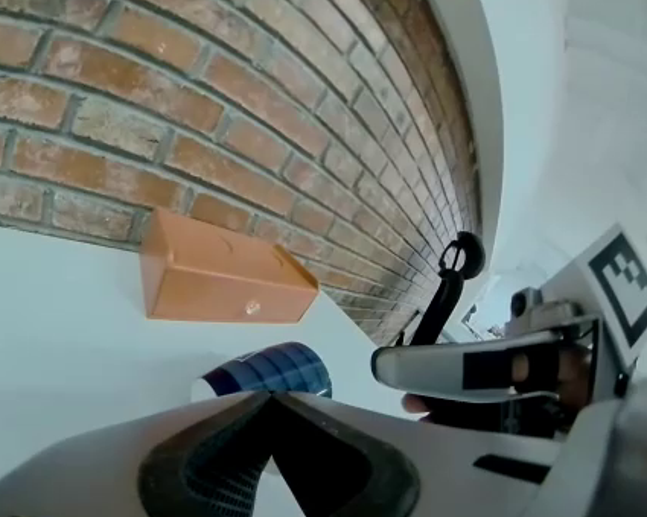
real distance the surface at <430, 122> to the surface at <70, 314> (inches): 31.0
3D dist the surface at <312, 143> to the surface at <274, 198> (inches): 4.5
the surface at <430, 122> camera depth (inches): 22.3
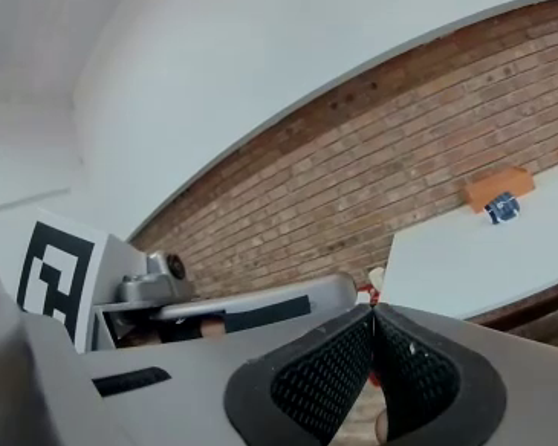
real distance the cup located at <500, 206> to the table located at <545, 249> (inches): 8.4
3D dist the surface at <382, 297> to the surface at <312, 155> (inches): 27.8
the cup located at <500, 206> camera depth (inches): 17.3
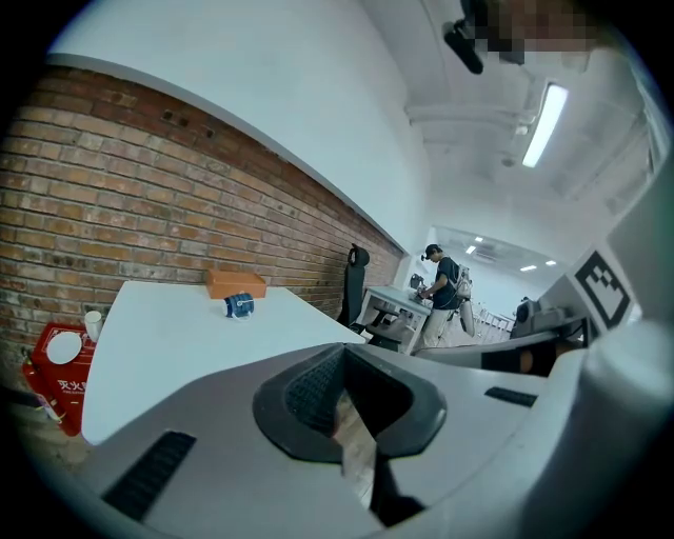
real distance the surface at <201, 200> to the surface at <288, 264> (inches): 22.3
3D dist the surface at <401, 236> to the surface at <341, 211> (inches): 46.6
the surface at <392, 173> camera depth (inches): 53.5
